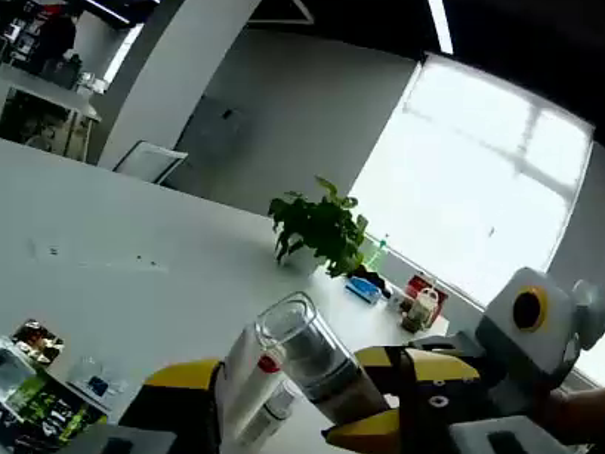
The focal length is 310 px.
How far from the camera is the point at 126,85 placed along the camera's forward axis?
228.4 centimetres

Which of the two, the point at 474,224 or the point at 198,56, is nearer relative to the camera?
the point at 474,224

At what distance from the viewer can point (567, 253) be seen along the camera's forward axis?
5.651 ft

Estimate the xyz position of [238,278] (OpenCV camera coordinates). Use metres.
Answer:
(-0.166, 0.136, 0.800)

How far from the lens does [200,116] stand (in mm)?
3534

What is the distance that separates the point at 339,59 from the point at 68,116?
2.94 metres

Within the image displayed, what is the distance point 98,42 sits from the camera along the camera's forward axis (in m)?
3.73

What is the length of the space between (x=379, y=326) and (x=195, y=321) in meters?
0.71

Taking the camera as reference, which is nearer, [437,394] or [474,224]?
[437,394]

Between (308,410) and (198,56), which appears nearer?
(308,410)

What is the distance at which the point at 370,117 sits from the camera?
2.68m

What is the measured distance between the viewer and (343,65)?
2855 millimetres

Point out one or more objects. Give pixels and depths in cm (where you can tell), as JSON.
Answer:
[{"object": "clear cap", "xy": [299, 330]}, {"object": "potted plant", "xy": [326, 229], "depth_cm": 103.7}, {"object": "table", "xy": [0, 259]}, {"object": "small bottle", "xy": [271, 404], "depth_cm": 29.5}]

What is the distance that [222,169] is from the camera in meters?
3.31

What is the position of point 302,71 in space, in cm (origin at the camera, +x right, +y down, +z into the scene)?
(0.1, -166.2, 305.6)

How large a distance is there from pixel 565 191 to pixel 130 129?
12.347ft

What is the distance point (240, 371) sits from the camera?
0.27 meters

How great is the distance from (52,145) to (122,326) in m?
3.38
